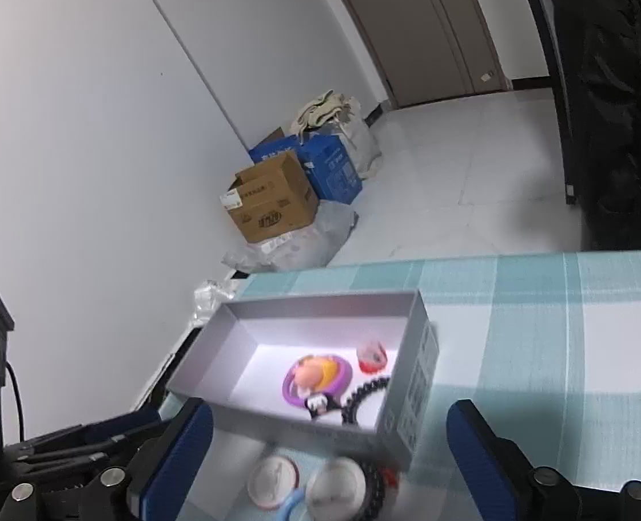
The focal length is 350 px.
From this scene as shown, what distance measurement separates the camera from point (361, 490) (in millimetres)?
155

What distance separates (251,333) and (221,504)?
0.525ft

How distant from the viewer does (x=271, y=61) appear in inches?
59.36

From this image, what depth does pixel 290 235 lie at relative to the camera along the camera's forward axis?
3.848ft

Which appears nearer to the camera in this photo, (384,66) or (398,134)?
(398,134)

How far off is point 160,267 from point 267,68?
3.487 feet

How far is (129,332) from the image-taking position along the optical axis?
947 millimetres

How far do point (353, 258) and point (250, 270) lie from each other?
1.185ft

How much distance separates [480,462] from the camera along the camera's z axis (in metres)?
0.074

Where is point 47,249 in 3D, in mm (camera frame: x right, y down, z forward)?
(-743, -58, 751)

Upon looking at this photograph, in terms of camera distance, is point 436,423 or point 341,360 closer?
point 436,423

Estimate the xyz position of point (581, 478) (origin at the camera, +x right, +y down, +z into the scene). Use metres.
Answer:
(0.140, 0.110, 0.121)

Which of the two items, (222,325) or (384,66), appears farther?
(384,66)

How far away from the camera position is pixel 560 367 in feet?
0.590

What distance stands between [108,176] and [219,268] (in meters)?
0.518

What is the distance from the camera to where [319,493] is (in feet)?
0.550

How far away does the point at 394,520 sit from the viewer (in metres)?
0.156

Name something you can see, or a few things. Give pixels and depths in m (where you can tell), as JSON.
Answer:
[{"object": "carton", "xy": [274, 202], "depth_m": 1.147}, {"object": "black beaded band", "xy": [374, 496]}, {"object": "purple ring", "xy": [315, 378]}]
